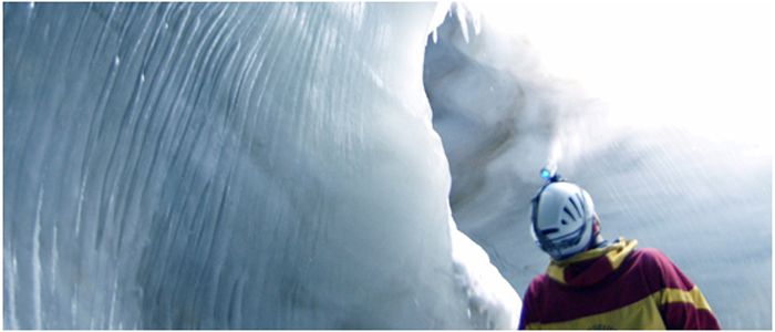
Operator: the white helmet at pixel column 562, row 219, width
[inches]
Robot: 7.8 in
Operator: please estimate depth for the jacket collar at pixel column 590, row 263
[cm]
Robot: 264.5 cm
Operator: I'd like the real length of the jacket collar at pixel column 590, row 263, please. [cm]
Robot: 29.1 cm
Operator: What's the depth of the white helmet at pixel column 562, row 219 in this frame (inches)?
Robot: 103.8 in
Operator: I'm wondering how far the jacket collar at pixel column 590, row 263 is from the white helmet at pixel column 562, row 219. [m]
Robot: 0.168 m
